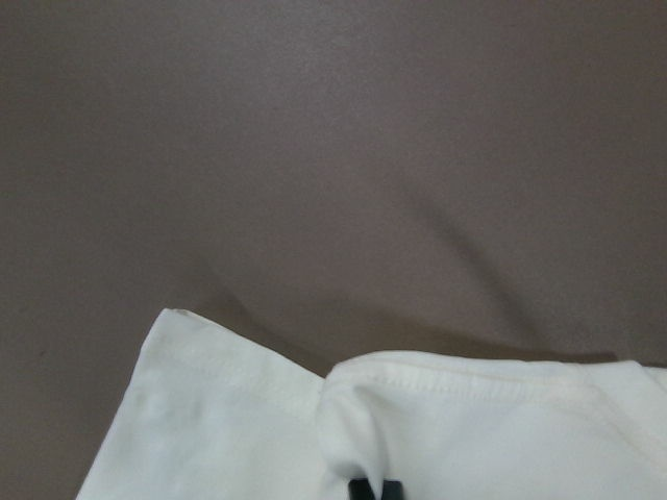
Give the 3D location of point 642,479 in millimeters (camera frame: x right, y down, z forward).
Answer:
(115, 87, 179)

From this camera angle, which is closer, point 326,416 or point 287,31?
point 326,416

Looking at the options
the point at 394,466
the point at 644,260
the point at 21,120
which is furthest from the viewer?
the point at 21,120

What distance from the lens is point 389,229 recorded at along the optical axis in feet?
0.680

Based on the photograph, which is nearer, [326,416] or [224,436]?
[326,416]

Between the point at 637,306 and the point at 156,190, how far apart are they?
0.211 metres

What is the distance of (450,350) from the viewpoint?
0.670 ft

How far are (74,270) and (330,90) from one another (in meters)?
0.140

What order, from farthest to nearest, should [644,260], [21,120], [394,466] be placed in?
[21,120] > [644,260] > [394,466]

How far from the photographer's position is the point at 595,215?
20.1cm

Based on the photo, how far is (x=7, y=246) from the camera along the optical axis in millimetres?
219

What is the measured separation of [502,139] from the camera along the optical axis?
0.204 m

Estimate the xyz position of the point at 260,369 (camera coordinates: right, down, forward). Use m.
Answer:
(-0.032, 0.051, 0.203)

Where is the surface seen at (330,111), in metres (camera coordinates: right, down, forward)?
(-0.002, -0.059, 0.210)

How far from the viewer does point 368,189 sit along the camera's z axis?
0.683 ft

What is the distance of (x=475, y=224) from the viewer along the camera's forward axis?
0.205m

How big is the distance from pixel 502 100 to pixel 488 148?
21 millimetres

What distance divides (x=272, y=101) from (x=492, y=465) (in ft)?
0.569

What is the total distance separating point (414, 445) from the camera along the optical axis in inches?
7.11

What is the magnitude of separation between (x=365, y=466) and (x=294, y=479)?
53 mm

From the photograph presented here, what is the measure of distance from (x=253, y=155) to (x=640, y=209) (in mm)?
165

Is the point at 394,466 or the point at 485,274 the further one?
the point at 485,274

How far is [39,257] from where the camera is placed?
0.717 ft
